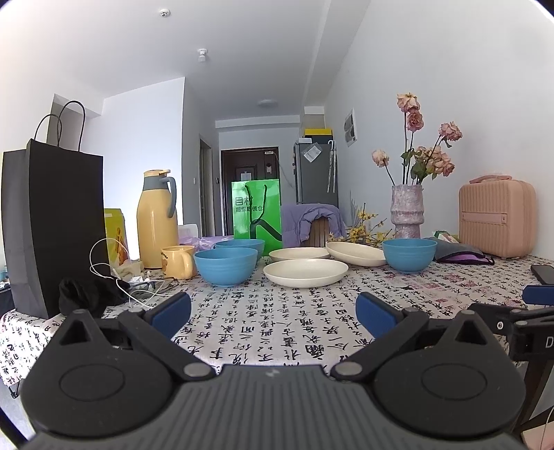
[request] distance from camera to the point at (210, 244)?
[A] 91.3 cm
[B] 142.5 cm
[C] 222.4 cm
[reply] A
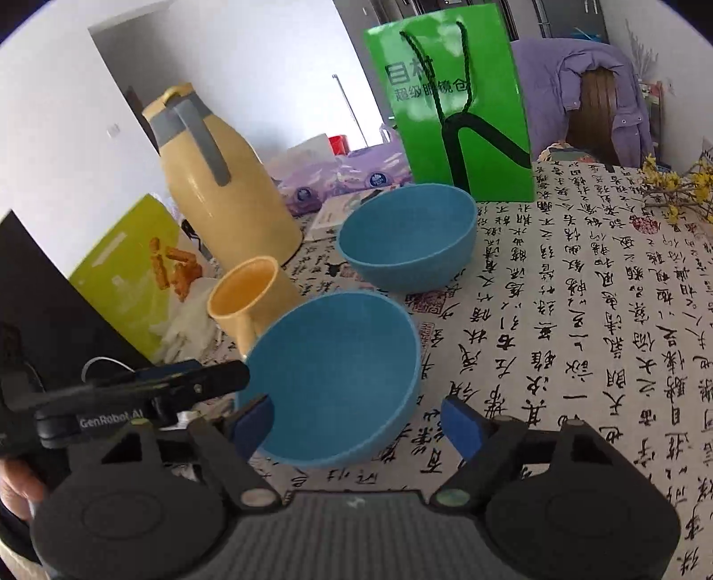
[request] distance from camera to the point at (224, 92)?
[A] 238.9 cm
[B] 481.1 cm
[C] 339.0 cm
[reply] A
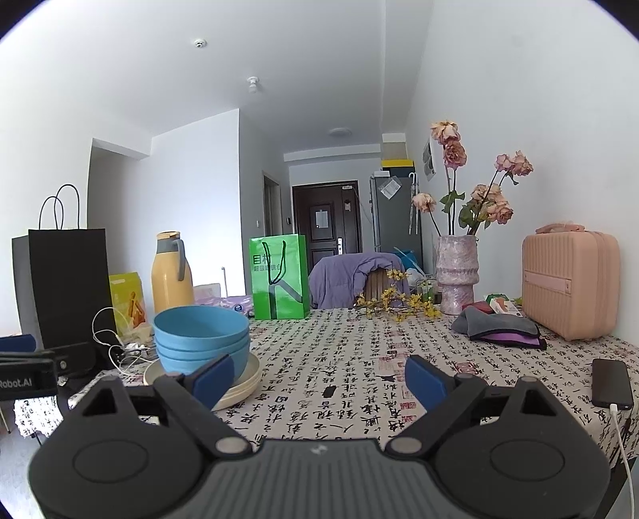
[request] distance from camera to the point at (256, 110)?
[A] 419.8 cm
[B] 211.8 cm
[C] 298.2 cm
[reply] C
